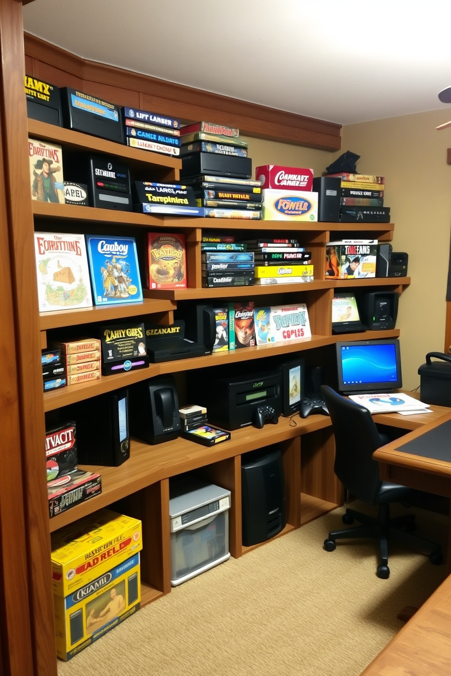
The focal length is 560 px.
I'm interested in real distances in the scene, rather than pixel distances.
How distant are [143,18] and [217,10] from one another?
0.93 feet

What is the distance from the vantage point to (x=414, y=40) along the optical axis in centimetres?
232

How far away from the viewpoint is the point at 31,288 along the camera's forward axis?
1.50 meters

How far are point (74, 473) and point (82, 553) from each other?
305 millimetres

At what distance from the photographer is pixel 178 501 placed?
8.83 ft

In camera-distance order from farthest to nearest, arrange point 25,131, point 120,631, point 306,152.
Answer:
point 306,152 > point 120,631 > point 25,131

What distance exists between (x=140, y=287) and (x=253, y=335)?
86cm

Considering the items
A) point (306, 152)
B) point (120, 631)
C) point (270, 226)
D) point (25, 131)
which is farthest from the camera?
point (306, 152)

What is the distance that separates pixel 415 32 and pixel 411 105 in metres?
1.15

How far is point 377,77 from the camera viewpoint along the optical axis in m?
2.78

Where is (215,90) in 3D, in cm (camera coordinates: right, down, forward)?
(-5, -133, 298)

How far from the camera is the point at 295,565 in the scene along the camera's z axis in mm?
2807

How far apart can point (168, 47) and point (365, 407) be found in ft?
6.27

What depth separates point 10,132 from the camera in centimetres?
142

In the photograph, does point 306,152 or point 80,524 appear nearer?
point 80,524

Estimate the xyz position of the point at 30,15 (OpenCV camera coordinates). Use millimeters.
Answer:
(-703, -1163, 2002)

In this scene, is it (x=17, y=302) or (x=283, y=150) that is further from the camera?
(x=283, y=150)

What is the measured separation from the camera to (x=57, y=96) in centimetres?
206

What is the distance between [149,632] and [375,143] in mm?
3183

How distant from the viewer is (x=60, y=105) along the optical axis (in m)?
2.08

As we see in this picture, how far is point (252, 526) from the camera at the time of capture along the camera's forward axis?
2918mm

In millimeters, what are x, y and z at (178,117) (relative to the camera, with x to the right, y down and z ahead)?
(-246, -1153, 2904)

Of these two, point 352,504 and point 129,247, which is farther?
point 352,504
